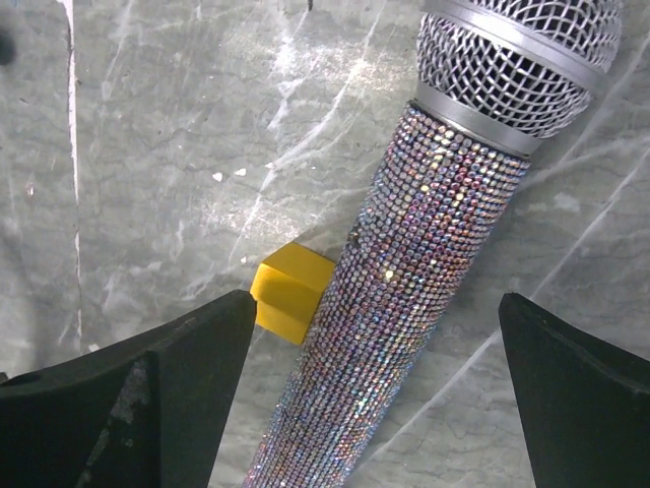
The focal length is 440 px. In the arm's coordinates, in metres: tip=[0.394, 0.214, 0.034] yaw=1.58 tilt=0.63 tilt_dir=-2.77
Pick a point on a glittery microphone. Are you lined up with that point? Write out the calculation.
Glittery microphone: pixel (516, 56)
Spot straight below the gripper: (373, 297)
Error right in the picture ~ 0.041 m
Error up in the picture ~ 0.073 m
Picture right, in the arm's axes = (cos(yaw), sin(yaw)) = (cos(1.58), sin(1.58)) = (-0.009, 1.000)
Picture up, in the arm's axes = (-sin(yaw), cos(yaw)) = (-1.000, -0.009)
Move = error right * picture right + error up * picture up = 0.041 * (-0.009, 1.000) + 0.073 * (-1.000, -0.009) = (-0.073, 0.040) m
Goal = tip + move = (0.394, 0.214) + (-0.073, 0.040) = (0.321, 0.254) m
Length of the move = sqrt((-0.073)**2 + 0.040**2) = 0.083 m
Lined up (within 0.02 m)? 0.083 >= 0.02, so no
